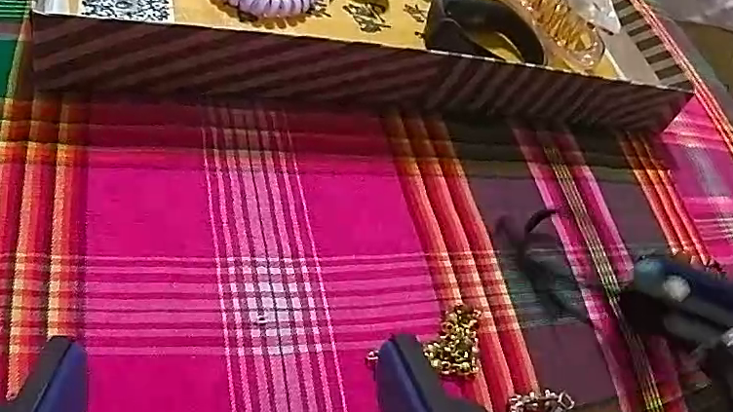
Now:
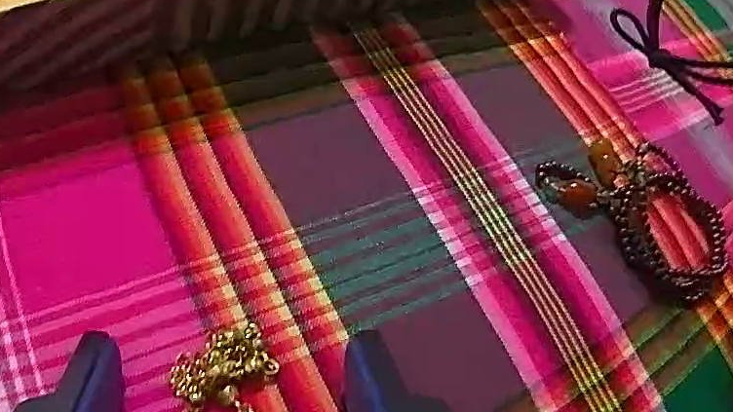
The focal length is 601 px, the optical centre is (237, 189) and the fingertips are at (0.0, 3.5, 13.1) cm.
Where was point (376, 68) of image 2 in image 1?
[549, 161]
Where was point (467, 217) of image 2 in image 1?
[595, 278]
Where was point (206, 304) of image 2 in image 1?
[438, 282]
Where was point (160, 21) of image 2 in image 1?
[429, 86]
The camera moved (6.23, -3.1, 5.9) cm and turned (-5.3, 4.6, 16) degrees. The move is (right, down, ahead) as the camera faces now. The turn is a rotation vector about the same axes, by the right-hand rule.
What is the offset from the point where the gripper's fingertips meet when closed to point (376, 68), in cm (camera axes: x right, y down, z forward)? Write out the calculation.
Match in image 1: (549, 161)
Lens distortion: too large to triangulate
Depth ≈ 18.8 cm
Right of the camera ≈ 4.5 cm
Down from the camera ≈ -3.9 cm
Offset = (right, down, depth) - fingertips = (4.5, -3.9, 18.8) - (0.0, 3.5, 13.1) = (4.5, -7.4, 5.7) cm
Between the fingers? no
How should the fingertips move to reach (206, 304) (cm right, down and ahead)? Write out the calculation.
Match in image 1: (438, 282)
Lens distortion: too large to triangulate
Depth ≈ 13.8 cm
Right of the camera = (x - centre x) * depth / focal length = (206 - 237) * 13.8 / 601 = -0.7 cm
Down from the camera = (y - centre y) * depth / focal length = (304 - 189) * 13.8 / 601 = 2.6 cm
Offset = (right, down, depth) - fingertips = (-0.7, 2.6, 13.8) - (0.0, 3.5, 13.1) = (-0.7, -0.9, 0.7) cm
Between the fingers? maybe
